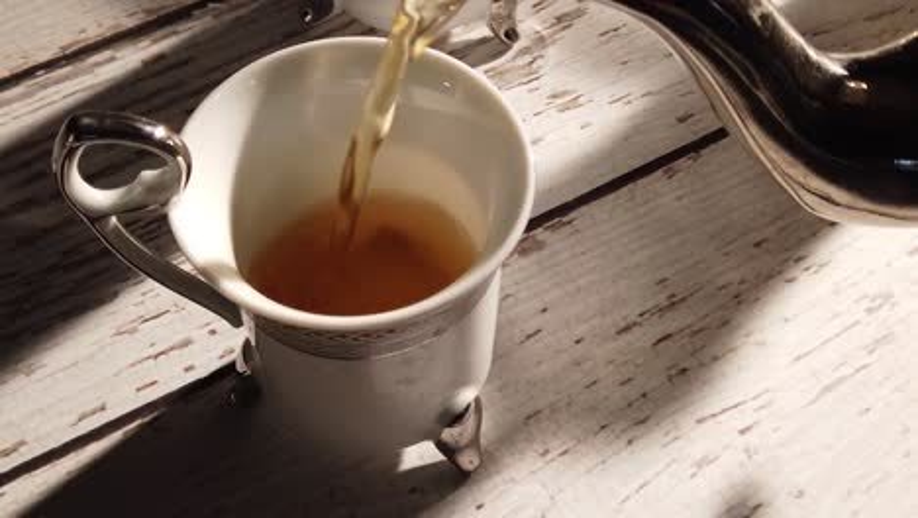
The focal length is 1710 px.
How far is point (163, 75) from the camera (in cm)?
49.9
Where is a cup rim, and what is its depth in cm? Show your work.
Pixel: (408, 310)
Endpoints: (240, 307), (518, 118)
Size in pixels = √((518 − 240)² + (307 − 118)²) = 336 px
Real size ≈ 7.0 cm
Depth = focal length × real size ÷ size in pixels = 1710 × 7.0 ÷ 336 = 35.6 cm
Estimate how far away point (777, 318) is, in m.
0.451
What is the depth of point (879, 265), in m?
0.462
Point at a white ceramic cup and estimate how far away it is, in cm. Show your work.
Pixel: (291, 175)
Endpoints: (87, 112), (491, 344)
Size in pixels = √((491 − 87)² + (344 − 112)²) = 466 px
Real size ≈ 10.6 cm
Depth = focal length × real size ÷ size in pixels = 1710 × 10.6 ÷ 466 = 38.9 cm
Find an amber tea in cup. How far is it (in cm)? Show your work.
Pixel: (369, 261)
Endpoints: (250, 275), (471, 242)
Size in pixels = √((471 − 250)² + (275 − 242)²) = 223 px
Real size ≈ 5.6 cm
Depth = focal length × real size ÷ size in pixels = 1710 × 5.6 ÷ 223 = 42.9 cm
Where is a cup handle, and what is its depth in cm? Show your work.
Pixel: (132, 197)
Endpoints: (81, 112), (234, 326)
Size in pixels = √((234 − 81)² + (326 − 112)²) = 263 px
Real size ≈ 5.5 cm
Depth = focal length × real size ÷ size in pixels = 1710 × 5.5 ÷ 263 = 35.8 cm
